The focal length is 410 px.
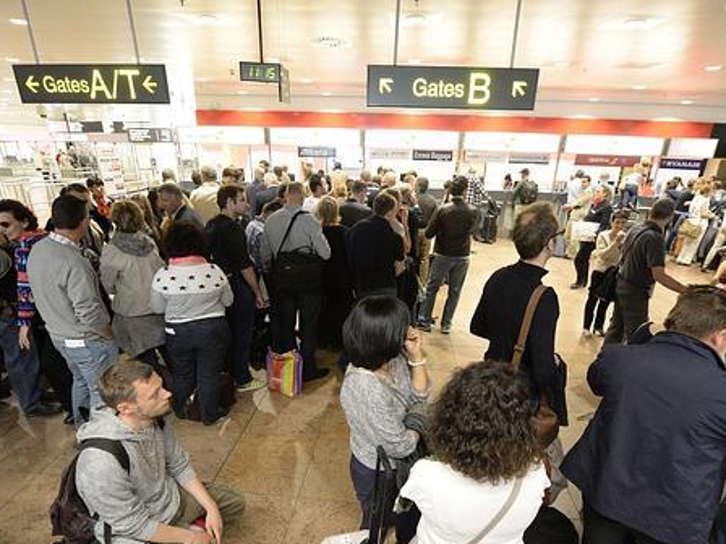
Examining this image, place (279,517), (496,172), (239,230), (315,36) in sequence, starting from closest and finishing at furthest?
(279,517), (239,230), (315,36), (496,172)

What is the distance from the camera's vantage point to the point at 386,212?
3.45m

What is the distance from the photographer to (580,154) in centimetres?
1210

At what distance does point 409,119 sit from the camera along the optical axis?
12.7 meters

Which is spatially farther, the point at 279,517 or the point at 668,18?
the point at 668,18

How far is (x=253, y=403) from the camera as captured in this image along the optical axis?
11.5ft

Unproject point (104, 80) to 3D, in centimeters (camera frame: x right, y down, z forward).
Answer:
(-290, -217, 466)

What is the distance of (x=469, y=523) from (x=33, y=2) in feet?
23.1

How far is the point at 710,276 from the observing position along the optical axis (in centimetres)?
771

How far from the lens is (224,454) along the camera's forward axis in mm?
2947

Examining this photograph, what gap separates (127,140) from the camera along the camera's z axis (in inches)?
421

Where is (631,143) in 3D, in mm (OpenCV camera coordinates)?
(8077, -3879, 11999)

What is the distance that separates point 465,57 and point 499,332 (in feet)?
22.9

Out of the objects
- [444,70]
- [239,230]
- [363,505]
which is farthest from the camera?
[444,70]

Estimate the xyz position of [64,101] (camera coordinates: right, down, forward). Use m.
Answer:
(-3.49, -2.01, 4.87)

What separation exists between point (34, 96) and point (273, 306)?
4.10 m

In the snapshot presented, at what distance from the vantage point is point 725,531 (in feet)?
6.81

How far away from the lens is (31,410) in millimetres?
3346

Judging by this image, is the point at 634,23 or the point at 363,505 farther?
the point at 634,23

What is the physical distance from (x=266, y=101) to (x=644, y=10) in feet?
36.5

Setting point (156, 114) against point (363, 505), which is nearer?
point (363, 505)

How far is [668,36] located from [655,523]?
651cm

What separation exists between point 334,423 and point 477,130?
447 inches
